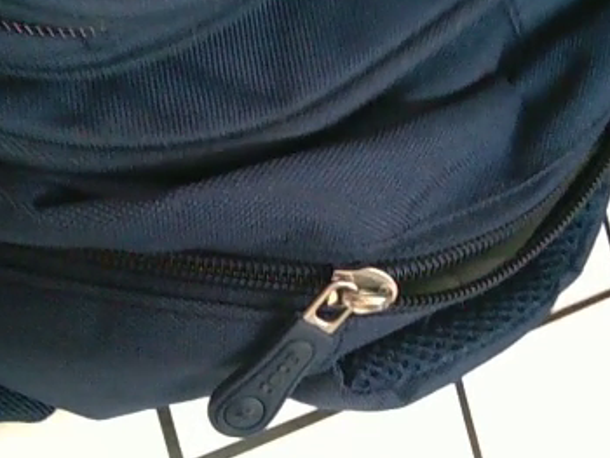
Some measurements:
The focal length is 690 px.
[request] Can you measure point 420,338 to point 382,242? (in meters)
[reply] 0.033 meters
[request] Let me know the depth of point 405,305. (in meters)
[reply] 0.135 meters
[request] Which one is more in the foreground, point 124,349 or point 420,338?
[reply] point 124,349
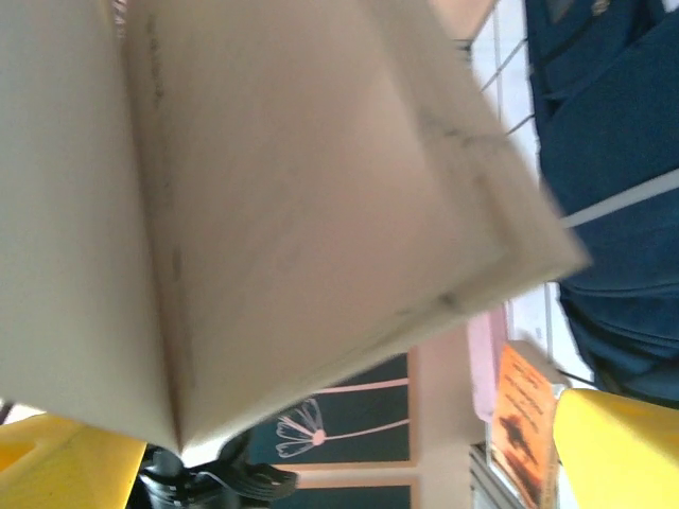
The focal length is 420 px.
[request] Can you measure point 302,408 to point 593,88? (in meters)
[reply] 0.635 meters
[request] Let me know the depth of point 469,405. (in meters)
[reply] 0.741 meters
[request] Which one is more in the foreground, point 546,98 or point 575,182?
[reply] point 575,182
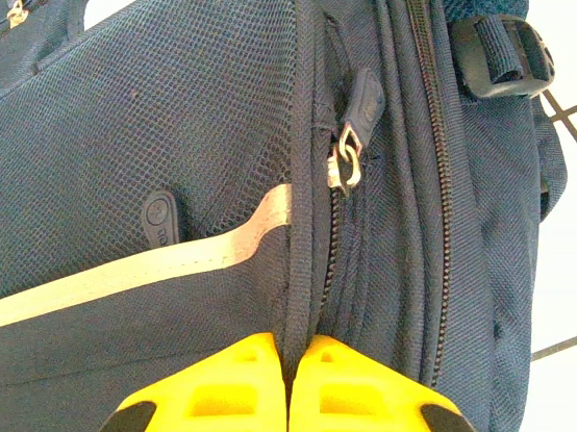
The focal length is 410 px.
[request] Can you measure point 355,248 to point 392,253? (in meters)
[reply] 0.009 meters
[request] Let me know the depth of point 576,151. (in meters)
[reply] 0.207 meters
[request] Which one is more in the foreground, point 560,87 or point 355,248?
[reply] point 355,248
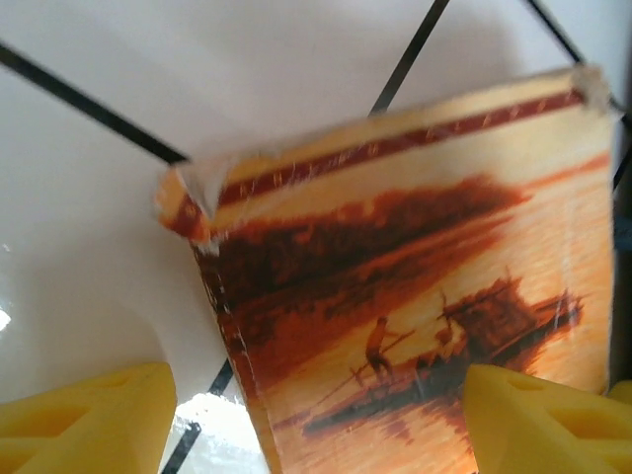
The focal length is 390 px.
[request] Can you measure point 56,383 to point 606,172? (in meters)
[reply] 0.145 meters
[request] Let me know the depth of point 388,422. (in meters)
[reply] 0.101 meters
